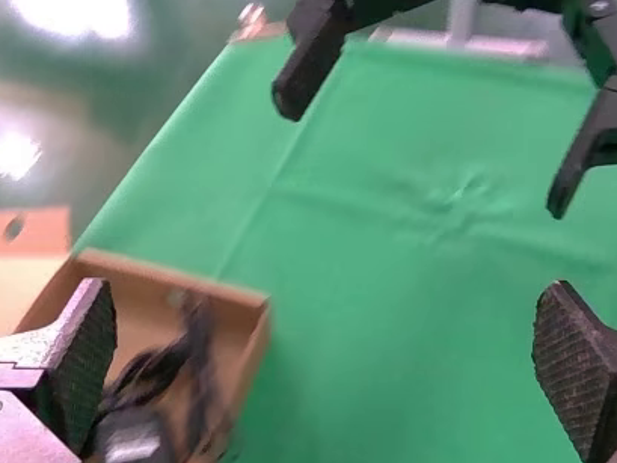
**depth of the spot at pixel (291, 233)
(A) 8.7 centimetres
(B) 32.7 centimetres
(C) 63.5 centimetres
(D) 16.9 centimetres**
C

**which is deeper the spot at pixel (450, 435) or the spot at pixel (518, 100)
(A) the spot at pixel (518, 100)
(B) the spot at pixel (450, 435)**
A

**The spot at pixel (245, 377) — depth?
(A) 80.2 centimetres
(B) 50.9 centimetres**
B

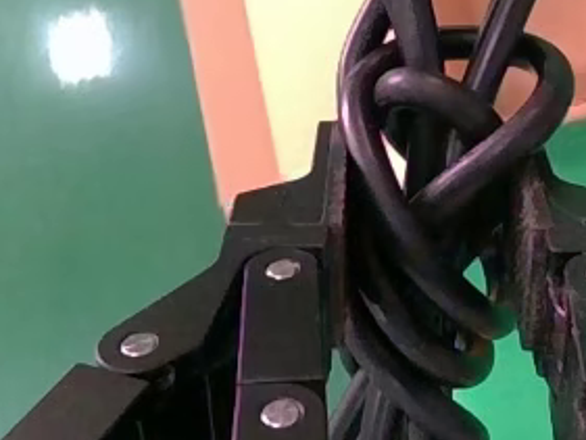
**depth of the spot at pixel (184, 36)
(A) 124.1 centimetres
(B) 233.2 centimetres
(C) 35.2 centimetres
(D) 66.1 centimetres**
D

**The spot at pixel (155, 55) — depth?
(A) 123.0 centimetres
(B) 67.7 centimetres
(C) 223.6 centimetres**
B

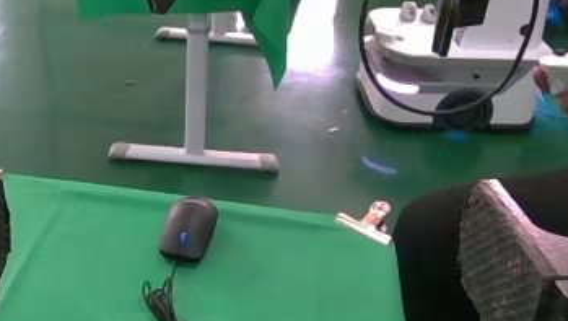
**depth of the spot at pixel (8, 12)
(A) 48.7 centimetres
(B) 173.2 centimetres
(C) 91.9 centimetres
(D) 326.4 centimetres**
D

**The spot at pixel (393, 171) — depth?
(A) 133.9 centimetres
(B) 249.8 centimetres
(C) 466.2 centimetres
(D) 71.7 centimetres**
B

